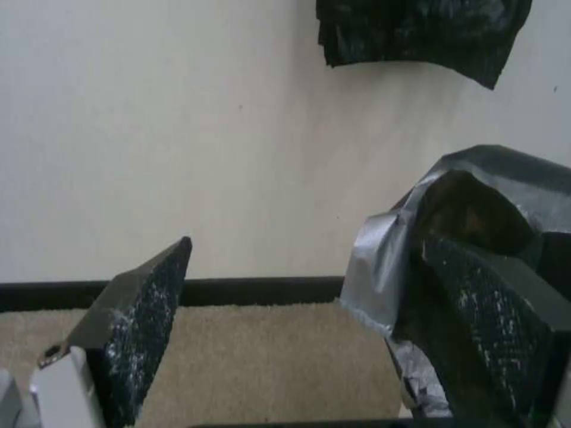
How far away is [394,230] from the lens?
22.9 cm

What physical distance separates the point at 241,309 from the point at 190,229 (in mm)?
174

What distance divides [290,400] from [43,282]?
0.513 metres

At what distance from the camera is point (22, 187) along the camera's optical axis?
0.490m

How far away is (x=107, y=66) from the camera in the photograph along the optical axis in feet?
1.409

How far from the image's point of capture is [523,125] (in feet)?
1.811

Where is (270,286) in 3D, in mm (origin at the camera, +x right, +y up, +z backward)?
(-33, -116, -633)

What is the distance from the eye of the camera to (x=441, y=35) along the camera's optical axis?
410 millimetres

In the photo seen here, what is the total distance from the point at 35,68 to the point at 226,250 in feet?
1.209

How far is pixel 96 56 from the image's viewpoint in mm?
422

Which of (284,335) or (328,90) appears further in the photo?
(284,335)

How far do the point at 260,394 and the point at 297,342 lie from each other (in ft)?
0.368

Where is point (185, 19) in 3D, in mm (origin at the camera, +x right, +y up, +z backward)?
(-144, 212, -416)

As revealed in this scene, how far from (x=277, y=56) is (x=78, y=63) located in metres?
0.294

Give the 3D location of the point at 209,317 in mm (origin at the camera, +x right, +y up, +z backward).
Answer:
(-160, -160, -611)

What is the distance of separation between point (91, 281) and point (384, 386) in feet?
1.947

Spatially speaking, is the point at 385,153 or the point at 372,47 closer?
the point at 372,47

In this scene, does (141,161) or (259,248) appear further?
(259,248)

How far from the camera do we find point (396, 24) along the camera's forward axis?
41.1 cm

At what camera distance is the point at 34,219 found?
515 mm

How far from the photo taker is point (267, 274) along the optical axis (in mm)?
626
